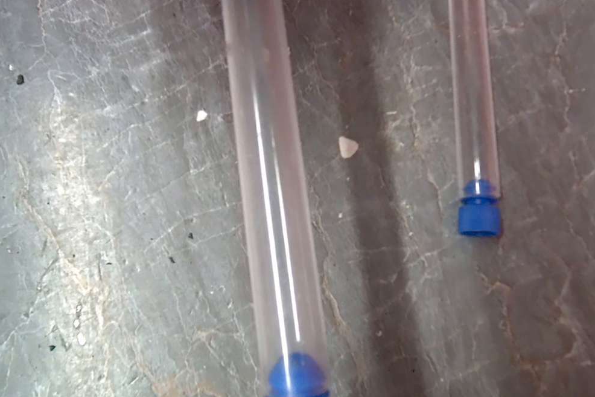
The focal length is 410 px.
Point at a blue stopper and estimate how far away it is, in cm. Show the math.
Position in the image: (481, 222)
Edge pixels: (480, 179), (480, 236)
Apparent span = 236 - 179 = 57 px
Physical span ≈ 2.2 cm
Distance from the camera = focal length · physical span / apparent span = 410 · 2.2 / 57 = 15.8 cm
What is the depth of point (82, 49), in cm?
17.5
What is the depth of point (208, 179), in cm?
17.0
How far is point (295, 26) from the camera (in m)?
0.182
